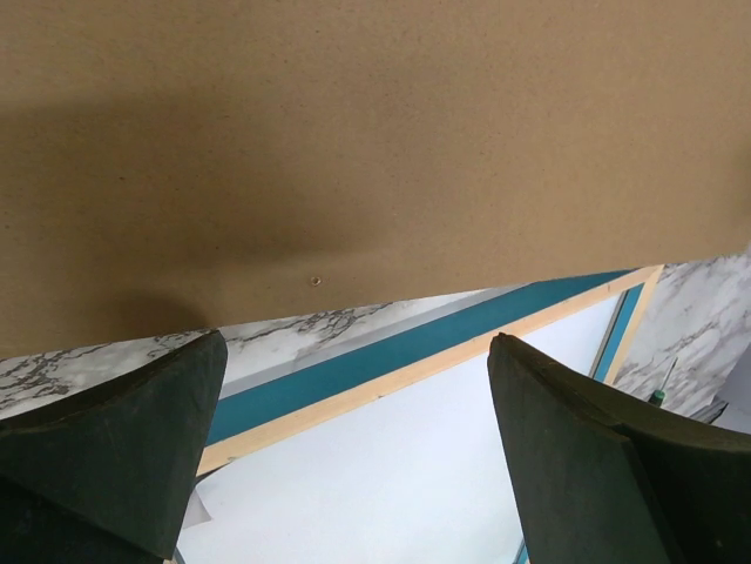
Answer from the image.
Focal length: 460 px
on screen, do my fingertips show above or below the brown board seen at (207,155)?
below

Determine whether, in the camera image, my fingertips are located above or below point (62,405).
above

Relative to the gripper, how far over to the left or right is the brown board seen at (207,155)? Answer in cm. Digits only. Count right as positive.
-4.3

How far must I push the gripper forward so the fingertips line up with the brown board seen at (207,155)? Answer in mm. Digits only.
33

